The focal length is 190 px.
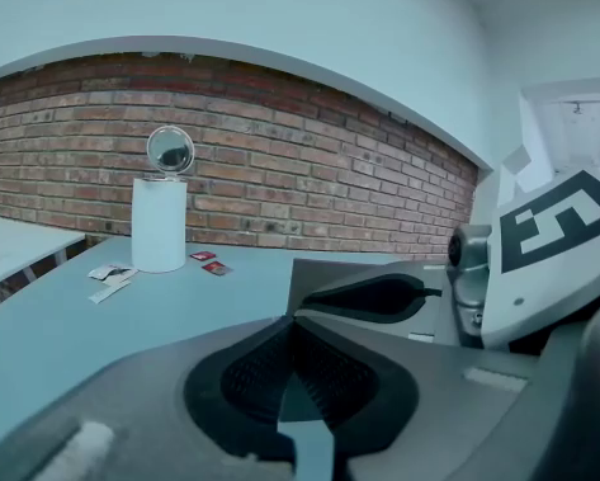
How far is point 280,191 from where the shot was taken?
65.9 cm

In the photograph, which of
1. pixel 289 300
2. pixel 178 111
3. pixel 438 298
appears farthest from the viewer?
pixel 178 111

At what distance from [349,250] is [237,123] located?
661 millimetres

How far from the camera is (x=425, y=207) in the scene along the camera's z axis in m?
0.93

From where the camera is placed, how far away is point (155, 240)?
0.36m

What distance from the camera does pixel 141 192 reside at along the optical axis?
1.057 feet

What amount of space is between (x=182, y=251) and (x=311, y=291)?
0.38m

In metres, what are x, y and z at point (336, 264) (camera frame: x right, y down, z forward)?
(0.038, 0.025, 0.195)

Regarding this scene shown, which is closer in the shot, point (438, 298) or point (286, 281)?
point (438, 298)

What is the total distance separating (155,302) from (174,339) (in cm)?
10.0

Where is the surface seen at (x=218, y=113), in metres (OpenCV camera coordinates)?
(-0.263, -0.415, 0.518)

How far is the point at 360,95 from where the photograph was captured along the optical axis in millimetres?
598

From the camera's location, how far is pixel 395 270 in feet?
0.45

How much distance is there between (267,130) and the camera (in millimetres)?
586

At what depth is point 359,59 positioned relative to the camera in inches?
19.44

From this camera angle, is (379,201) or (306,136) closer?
(306,136)

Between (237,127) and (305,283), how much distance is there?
58.9 cm

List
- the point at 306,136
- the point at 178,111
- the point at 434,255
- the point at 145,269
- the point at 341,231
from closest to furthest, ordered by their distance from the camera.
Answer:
the point at 145,269
the point at 178,111
the point at 306,136
the point at 341,231
the point at 434,255

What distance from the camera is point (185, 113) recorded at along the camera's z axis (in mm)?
481

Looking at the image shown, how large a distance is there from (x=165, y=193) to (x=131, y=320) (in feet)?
0.86

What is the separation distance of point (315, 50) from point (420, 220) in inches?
36.13

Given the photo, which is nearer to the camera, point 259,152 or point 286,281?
point 286,281

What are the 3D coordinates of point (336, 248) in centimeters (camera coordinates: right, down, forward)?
(15.4, 3.3, 79.7)
